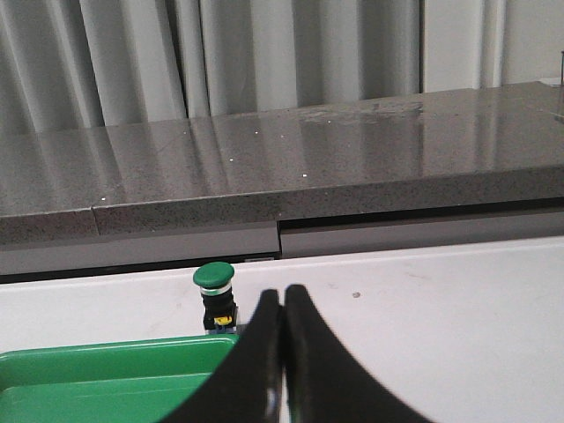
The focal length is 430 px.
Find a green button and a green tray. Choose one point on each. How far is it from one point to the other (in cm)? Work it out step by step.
Green button: pixel (214, 275), depth: about 39.9 cm
Green tray: pixel (122, 382), depth: about 39.0 cm
Gap in the image plane: about 12.4 cm
Depth gap = 39.9 - 39.0 = 0.9 cm
Total distance = sqrt(gap in the image plane^2 + depth gap^2) = sqrt(12.4^2 + 0.9^2) = 12.4 cm
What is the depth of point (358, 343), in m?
0.405
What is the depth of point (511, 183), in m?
0.512
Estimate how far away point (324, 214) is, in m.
0.533
